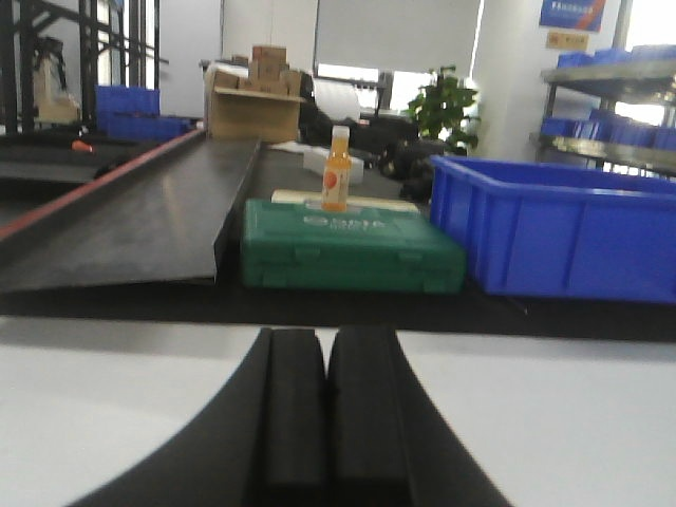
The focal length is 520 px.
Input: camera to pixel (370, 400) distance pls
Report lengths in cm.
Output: About 9 cm.
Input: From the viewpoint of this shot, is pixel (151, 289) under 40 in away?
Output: Yes.
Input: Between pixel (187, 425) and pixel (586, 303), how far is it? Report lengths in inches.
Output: About 34 in.
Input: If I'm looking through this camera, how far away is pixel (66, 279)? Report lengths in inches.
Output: About 26 in.
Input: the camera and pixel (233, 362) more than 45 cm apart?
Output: Yes.
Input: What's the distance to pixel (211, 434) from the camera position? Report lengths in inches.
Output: About 3 in.
